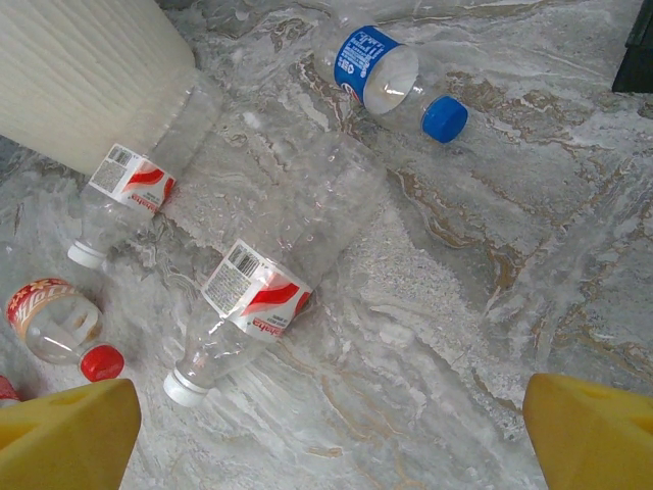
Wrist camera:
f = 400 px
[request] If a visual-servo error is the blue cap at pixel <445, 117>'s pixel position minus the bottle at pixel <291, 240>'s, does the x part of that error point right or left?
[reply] right
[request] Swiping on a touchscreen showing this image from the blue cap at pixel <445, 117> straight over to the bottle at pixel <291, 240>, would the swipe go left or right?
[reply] left
